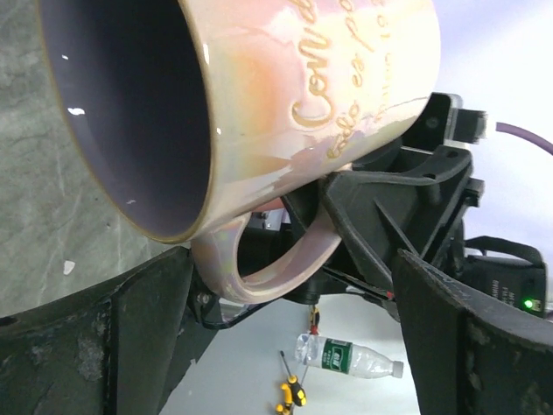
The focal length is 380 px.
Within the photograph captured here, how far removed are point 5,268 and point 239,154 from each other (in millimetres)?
219

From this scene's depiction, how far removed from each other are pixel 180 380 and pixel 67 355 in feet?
1.208

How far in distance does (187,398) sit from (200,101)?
0.385 meters

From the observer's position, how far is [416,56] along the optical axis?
0.128 meters

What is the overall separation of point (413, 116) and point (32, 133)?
0.745ft

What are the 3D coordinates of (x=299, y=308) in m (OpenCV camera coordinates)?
(0.052, 0.219, 0.817)

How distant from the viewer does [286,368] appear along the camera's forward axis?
2.484 ft

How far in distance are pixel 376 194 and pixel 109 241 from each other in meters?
0.224

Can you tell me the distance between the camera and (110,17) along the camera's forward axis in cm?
11.8

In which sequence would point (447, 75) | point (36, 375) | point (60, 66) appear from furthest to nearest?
point (447, 75), point (60, 66), point (36, 375)

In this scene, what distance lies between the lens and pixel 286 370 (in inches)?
30.19

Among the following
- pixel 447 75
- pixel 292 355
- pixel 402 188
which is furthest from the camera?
pixel 292 355

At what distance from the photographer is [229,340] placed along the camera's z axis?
514 millimetres

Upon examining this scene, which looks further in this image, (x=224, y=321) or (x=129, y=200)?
(x=224, y=321)

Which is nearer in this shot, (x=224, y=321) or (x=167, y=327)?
(x=167, y=327)

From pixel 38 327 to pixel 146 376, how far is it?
4.5cm

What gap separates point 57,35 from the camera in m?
0.114

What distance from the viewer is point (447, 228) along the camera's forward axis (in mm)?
219

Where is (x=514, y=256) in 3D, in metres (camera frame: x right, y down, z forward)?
(0.174, 0.036, 0.262)

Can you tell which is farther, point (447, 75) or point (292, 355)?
point (292, 355)

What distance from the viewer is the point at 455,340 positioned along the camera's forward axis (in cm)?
8.1

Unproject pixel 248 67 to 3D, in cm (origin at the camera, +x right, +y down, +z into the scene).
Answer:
(-0.6, -2.9, 7.9)

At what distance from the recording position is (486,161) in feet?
1.989
